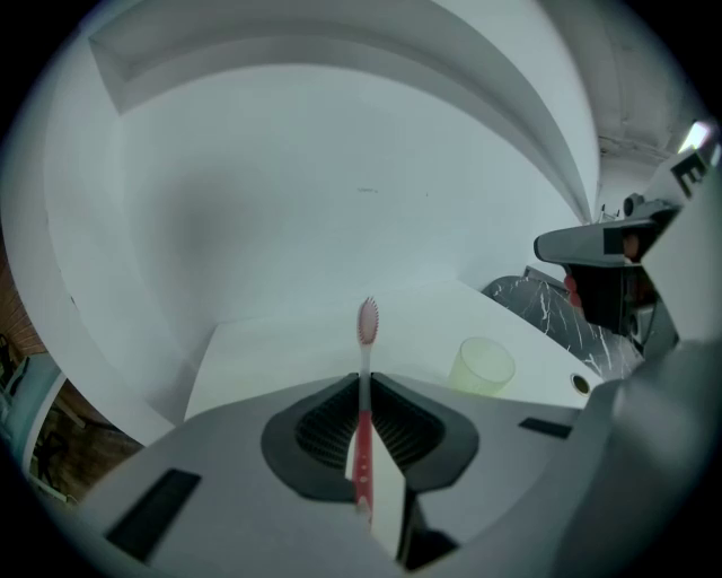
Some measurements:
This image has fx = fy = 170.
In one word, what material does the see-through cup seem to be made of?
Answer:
Plastic
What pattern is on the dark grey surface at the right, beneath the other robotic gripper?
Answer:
White marble-like veins
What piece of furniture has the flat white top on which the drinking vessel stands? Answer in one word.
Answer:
Table
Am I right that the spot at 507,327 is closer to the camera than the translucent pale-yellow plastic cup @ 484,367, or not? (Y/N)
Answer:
N
